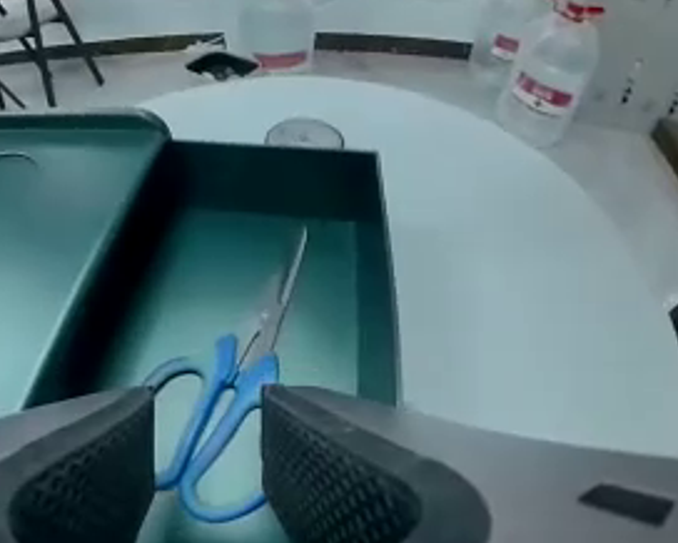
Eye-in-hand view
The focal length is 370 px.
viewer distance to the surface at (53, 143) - 17.3 cm.
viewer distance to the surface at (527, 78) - 127.8 cm.
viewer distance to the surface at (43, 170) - 16.1 cm.
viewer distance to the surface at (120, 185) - 16.6 cm.
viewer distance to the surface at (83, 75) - 159.6 cm.
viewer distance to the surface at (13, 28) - 99.8 cm.
